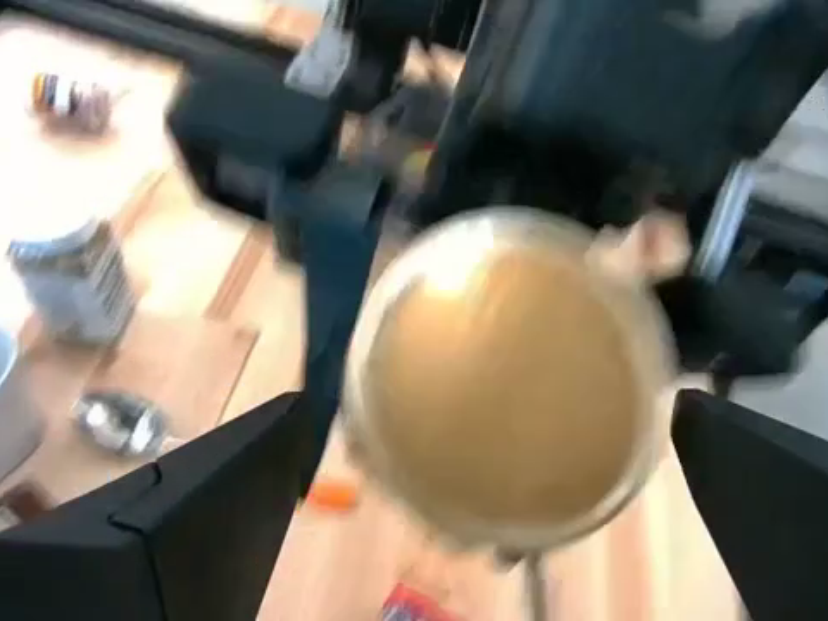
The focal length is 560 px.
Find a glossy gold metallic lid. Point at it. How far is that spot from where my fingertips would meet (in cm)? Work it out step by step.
Where the fingertips would meet: pixel (495, 413), depth ≈ 11.0 cm
Glossy gold metallic lid: pixel (509, 376), depth ≈ 10.0 cm
Ahead = object depth - fingertip depth = 10.0 - 11.0 = -1.0 cm
Right of the fingertips ≈ 0.2 cm
Down from the fingertips ≈ -0.8 cm
Distance = sqrt(ahead^2 + right^2 + down^2) = sqrt((-1.0)^2 + 0.2^2 + (-0.8)^2) = 1.3 cm
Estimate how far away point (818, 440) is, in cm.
8.1
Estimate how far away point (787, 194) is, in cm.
66.0
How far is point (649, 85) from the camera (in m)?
0.11
